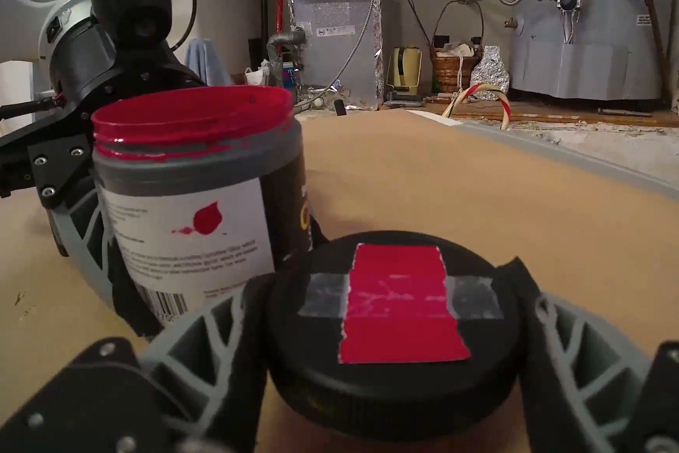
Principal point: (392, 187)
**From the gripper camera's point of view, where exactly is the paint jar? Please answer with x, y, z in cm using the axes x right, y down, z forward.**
(-5.2, -0.4, 9.8)

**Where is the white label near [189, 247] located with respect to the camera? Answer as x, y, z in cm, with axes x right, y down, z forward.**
(-5.8, 1.8, 10.4)

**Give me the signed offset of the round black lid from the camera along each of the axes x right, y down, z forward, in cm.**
(1.5, 3.1, 9.3)

